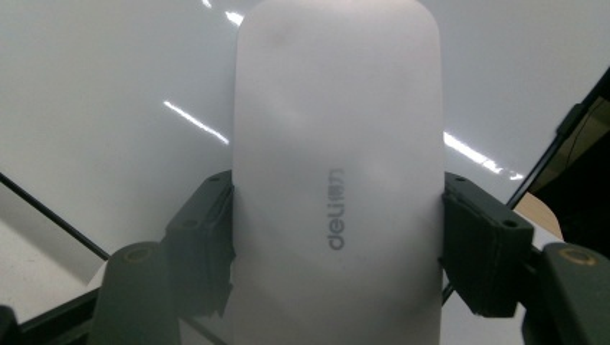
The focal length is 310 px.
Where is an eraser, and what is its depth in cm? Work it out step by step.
Position in the image: (338, 166)
Edge pixels: (233, 170), (443, 175)
Span in the image = sqrt((443 - 233)^2 + (175 - 170)^2) = 210 px
Physical span ≈ 6.0 cm
Distance = focal length * physical span / span in the image = 310 * 6.0 / 210 = 8.9 cm
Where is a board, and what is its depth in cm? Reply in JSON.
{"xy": [108, 92], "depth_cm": 12.3}
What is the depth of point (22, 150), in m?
0.126
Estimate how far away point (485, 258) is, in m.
0.071
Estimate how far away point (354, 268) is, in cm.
8.6
